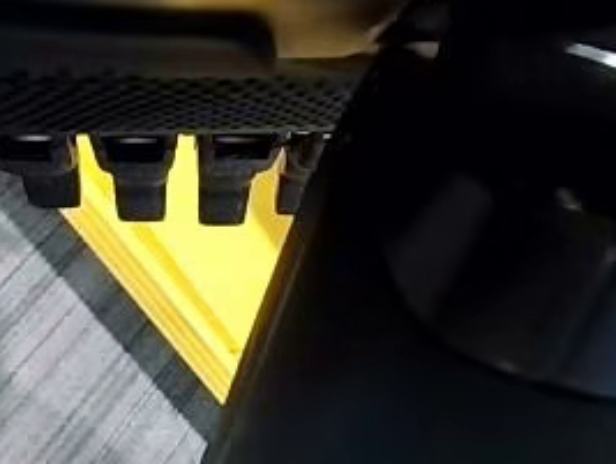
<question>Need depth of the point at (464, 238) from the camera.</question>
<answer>5.4 cm from the camera.</answer>
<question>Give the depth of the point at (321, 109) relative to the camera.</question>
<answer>I'd say 8.5 cm.</answer>
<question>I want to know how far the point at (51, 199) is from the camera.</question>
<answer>The point at (51, 199) sits about 16.1 cm away.</answer>
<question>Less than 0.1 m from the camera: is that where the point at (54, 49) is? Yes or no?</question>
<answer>Yes.</answer>
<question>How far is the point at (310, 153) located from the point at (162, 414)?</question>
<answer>Best guess: 56.3 cm.</answer>
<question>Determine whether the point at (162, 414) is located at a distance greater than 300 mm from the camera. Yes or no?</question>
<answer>Yes.</answer>
